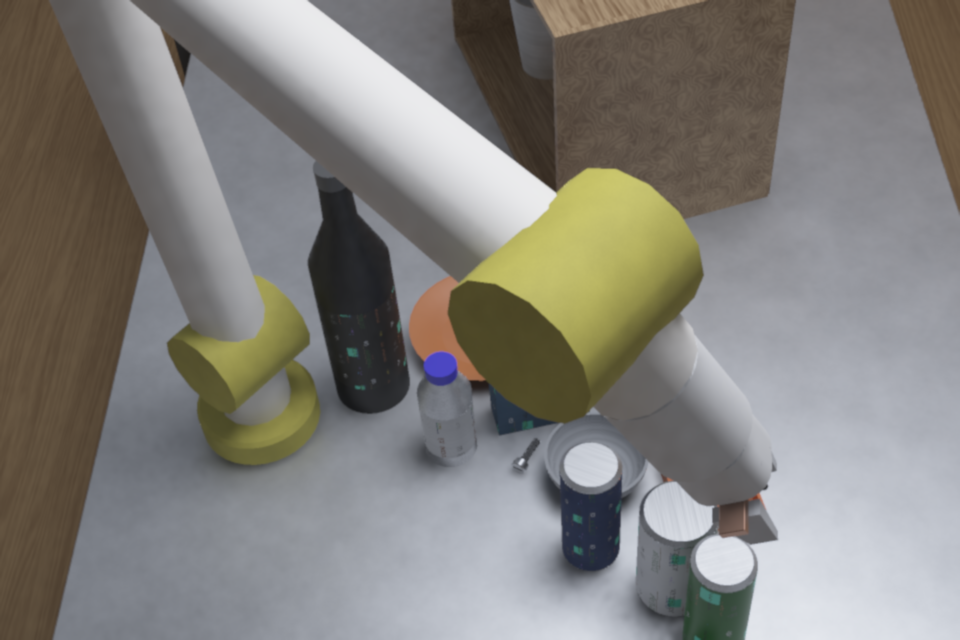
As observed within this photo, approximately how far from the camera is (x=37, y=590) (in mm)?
2298

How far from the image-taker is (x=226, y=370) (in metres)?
1.200

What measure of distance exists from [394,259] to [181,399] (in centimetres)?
28.2

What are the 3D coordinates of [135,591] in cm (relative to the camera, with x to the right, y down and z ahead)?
(-31.6, 24.9, 122.2)

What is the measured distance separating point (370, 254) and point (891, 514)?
1.752 feet

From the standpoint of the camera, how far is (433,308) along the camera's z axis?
141.1cm

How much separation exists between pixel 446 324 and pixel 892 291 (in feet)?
1.547

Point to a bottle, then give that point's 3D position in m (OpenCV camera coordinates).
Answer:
(357,303), at (-0.112, -0.015, 1.216)

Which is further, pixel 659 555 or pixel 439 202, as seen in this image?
pixel 659 555

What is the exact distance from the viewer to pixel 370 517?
4.129 ft

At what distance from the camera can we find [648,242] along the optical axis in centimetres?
65.6

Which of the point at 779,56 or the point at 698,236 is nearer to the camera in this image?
the point at 779,56

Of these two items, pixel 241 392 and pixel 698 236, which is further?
pixel 698 236

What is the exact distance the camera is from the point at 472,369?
1356mm

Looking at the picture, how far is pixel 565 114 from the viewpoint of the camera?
1326mm

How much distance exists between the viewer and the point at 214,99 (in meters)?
1.685

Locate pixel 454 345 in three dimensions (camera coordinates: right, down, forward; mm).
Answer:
(-27, 27, 1387)

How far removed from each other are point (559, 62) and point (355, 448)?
42.5cm
